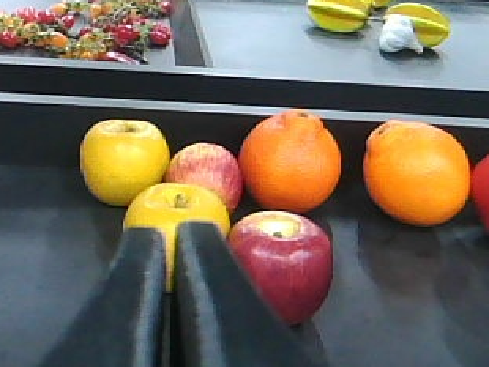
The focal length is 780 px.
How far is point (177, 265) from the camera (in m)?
0.11
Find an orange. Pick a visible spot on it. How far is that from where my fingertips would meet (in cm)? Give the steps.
Where the fingertips would meet: pixel (170, 276), depth ~ 12.0 cm
Orange: pixel (291, 155), depth ~ 69.2 cm
Ahead = object depth - fingertip depth = 69.2 - 12.0 = 57.2 cm
Right of the fingertips ~ 10.8 cm
Down from the fingertips ~ 3.6 cm
Total distance = sqrt(ahead**2 + right**2 + down**2) = sqrt(57.2**2 + 10.8**2 + 3.6**2) = 58.3 cm
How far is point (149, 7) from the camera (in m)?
1.31
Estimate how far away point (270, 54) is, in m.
1.18
